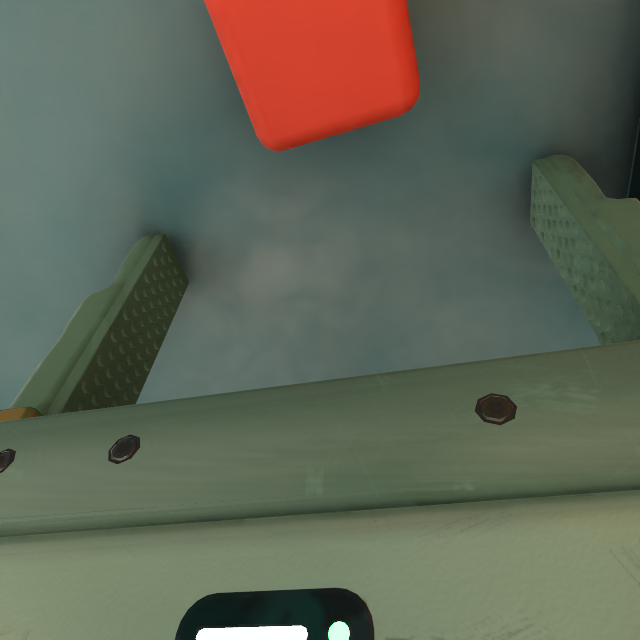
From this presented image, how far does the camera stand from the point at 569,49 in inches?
4.56

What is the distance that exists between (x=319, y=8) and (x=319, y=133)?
22 mm

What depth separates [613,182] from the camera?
13.6cm

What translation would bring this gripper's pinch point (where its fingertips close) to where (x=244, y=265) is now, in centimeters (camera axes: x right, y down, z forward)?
(-3.2, 1.1, 1.1)

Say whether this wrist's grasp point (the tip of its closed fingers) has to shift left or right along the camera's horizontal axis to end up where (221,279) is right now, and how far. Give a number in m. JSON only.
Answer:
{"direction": "left", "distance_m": 0.041}

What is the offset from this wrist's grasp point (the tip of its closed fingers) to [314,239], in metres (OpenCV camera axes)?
(-0.009, 0.003, 0.003)

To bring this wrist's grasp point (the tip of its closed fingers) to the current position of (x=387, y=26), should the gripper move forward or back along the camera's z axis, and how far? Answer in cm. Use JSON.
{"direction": "back", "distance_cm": 6.5}

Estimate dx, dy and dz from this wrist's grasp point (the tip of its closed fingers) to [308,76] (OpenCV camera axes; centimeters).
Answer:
(-0.9, -1.7, -5.9)

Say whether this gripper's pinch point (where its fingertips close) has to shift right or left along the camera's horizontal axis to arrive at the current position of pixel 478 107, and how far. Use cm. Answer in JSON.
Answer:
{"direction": "right", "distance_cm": 3.4}

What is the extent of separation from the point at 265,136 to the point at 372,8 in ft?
0.099

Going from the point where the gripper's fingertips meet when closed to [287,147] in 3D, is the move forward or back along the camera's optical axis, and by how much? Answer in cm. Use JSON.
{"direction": "back", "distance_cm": 4.9}

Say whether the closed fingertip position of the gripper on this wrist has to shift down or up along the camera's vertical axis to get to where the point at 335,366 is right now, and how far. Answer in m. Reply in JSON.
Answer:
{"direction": "down", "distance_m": 0.047}

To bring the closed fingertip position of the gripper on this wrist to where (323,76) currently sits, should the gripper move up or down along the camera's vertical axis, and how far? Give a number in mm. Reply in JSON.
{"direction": "up", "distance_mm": 17}

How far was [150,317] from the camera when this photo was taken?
0.448ft

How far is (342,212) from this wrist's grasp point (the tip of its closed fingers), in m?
0.005

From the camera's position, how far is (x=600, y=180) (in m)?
0.136

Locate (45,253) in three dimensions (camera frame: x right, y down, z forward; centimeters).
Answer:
(-9.2, -2.2, 16.2)

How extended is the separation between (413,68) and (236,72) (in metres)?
0.034

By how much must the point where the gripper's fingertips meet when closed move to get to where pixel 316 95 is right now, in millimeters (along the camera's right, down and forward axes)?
(-8, -14, -57)

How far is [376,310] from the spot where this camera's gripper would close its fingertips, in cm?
3.5
